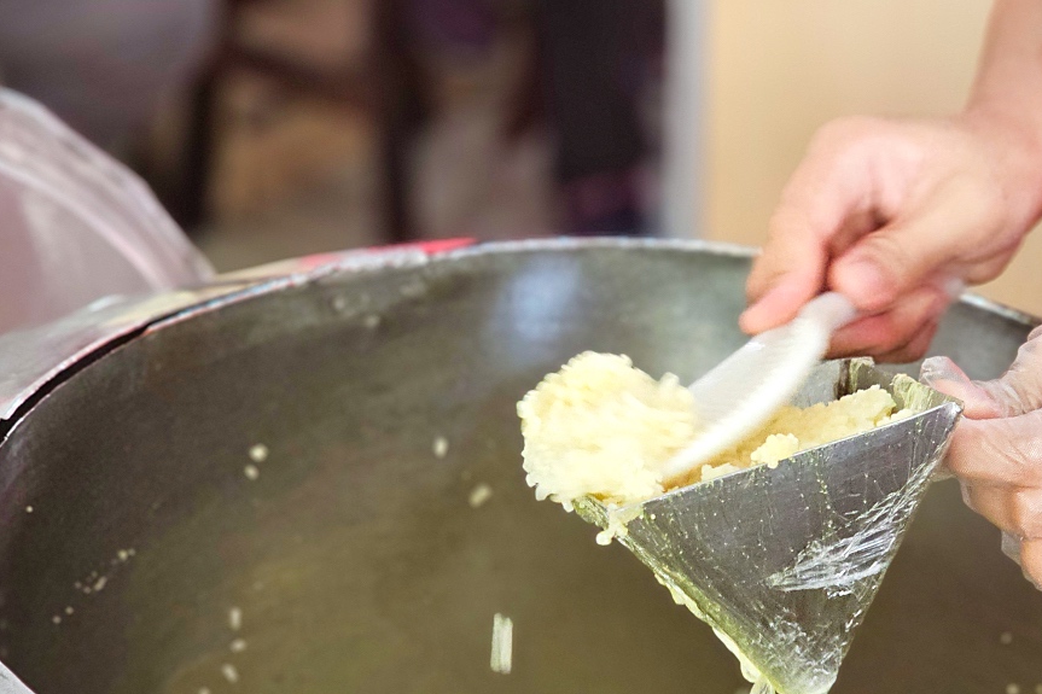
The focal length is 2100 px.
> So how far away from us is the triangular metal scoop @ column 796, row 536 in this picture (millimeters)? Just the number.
710
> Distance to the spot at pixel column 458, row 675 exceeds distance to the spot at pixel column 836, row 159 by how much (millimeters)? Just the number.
127
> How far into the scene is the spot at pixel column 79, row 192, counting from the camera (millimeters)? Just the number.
950
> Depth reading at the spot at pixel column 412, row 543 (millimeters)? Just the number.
941
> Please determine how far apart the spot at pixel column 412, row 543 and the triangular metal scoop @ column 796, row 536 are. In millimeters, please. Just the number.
277
